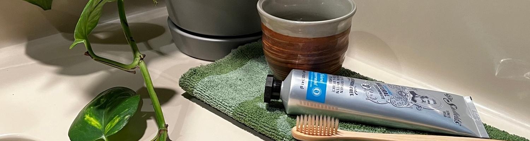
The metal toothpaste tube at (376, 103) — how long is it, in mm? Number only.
167
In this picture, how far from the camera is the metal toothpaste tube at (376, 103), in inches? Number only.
15.7
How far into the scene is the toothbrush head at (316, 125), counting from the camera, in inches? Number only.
15.2
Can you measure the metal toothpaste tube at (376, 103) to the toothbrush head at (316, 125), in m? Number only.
0.051
